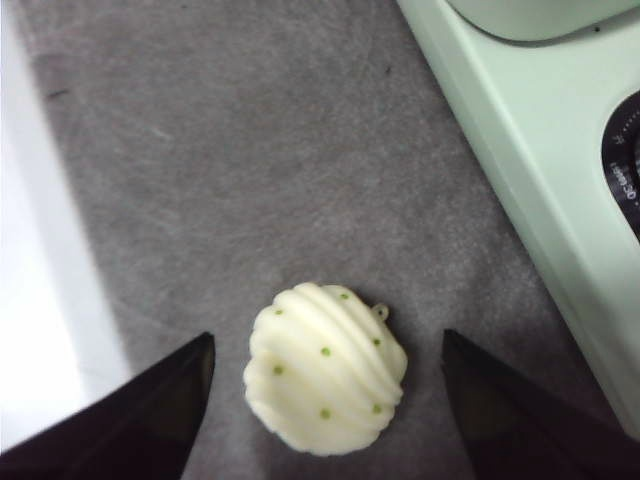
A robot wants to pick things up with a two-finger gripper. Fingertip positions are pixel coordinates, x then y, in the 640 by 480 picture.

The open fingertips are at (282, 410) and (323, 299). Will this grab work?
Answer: No

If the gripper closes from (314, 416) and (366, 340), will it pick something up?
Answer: No

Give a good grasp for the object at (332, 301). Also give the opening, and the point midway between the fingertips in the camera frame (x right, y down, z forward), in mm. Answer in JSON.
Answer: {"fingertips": [[220, 354], [433, 370]], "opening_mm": 78, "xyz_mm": [0, 46, 166]}

